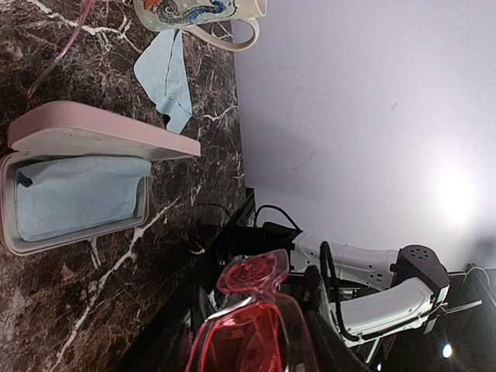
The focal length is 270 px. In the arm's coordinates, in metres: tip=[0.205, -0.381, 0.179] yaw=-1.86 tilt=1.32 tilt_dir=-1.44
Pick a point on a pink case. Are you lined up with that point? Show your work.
Pink case: pixel (59, 129)
Going straight down, the gripper lands at: (246, 328)
Gap right in the picture ≈ -0.010 m
Gap up in the picture ≈ 0.084 m
Picture right, in the arm's axes = (cos(yaw), sin(yaw)) = (cos(-1.86), sin(-1.86)) = (-0.285, -0.958)
Picture up, in the arm's axes = (-sin(yaw), cos(yaw)) = (0.958, -0.285)
Move = gap right × picture right + gap up × picture up = -0.010 × (-0.285, -0.958) + 0.084 × (0.958, -0.285) = (0.083, -0.014) m
New position = tip + move = (0.205, -0.381) + (0.083, -0.014) = (0.288, -0.395) m
Length of the move = √(0.083² + (-0.014)²) = 0.084 m
Lined up (within 0.02 m)? 0.084 ≥ 0.02, so no
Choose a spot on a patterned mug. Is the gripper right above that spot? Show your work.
Patterned mug: pixel (159, 15)
Going straight down, the gripper lands at: (246, 328)
Gap right in the picture ≈ 0.124 m (measured in the arm's xy plane; from this camera angle, the point appears left of the landing spot)
Gap up in the picture ≈ 0.245 m
Picture right, in the arm's axes = (cos(yaw), sin(yaw)) = (cos(-1.86), sin(-1.86)) = (-0.285, -0.958)
Picture up, in the arm's axes = (-sin(yaw), cos(yaw)) = (0.958, -0.285)
Move = gap right × picture right + gap up × picture up = 0.124 × (-0.285, -0.958) + 0.245 × (0.958, -0.285) = (0.199, -0.189) m
New position = tip + move = (0.205, -0.381) + (0.199, -0.189) = (0.404, -0.570) m
Length of the move = √(0.199² + (-0.189)²) = 0.274 m
Lined up (within 0.02 m)? 0.274 ≥ 0.02, so no
